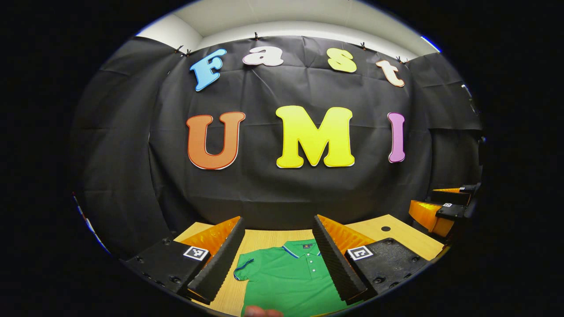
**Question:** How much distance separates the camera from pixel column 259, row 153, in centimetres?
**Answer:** I'd estimate 58.0 cm.

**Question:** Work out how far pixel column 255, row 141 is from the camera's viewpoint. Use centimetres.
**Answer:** Pixel column 255, row 141 sits about 58.0 cm away.

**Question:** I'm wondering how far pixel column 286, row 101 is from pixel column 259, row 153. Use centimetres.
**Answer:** About 28.7 cm, straight-line.

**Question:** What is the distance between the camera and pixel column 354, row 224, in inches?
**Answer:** The depth is 22.3 in.

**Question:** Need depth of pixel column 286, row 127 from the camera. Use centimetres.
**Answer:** Roughly 56.8 cm from the viewpoint.

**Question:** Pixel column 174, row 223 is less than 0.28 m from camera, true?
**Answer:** no

